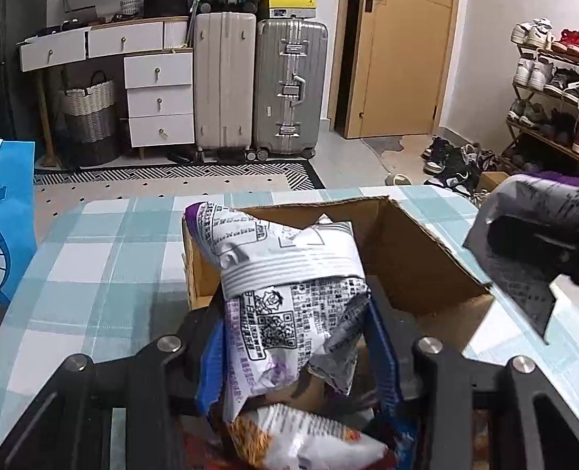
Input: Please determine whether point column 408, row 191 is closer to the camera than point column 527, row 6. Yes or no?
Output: yes
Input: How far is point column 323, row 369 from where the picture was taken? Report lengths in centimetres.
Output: 10.6 cm
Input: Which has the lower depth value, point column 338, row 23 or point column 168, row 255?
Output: point column 168, row 255
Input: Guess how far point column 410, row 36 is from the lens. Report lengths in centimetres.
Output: 188.8 cm
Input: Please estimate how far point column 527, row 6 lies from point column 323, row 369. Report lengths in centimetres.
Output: 248.5 cm
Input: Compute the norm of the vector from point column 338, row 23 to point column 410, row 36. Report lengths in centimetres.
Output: 54.8 cm
